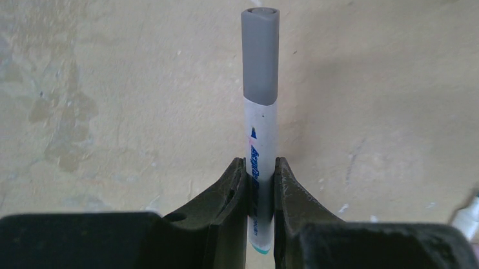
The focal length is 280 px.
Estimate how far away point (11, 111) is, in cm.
18.2
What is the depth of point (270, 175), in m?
0.114
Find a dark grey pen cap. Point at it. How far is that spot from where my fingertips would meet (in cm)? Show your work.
Where the fingertips would meet: at (263, 162), depth ≈ 14.8 cm
Dark grey pen cap: at (259, 17), depth ≈ 8.4 cm
Ahead = object depth - fingertip depth = 8.4 - 14.8 = -6.4 cm
Right of the fingertips ≈ 0.2 cm
Down from the fingertips ≈ -5.4 cm
Total distance = √(ahead² + right² + down²) = √((-6.4)² + 0.2² + (-5.4)²) = 8.4 cm
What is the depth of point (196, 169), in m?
0.183
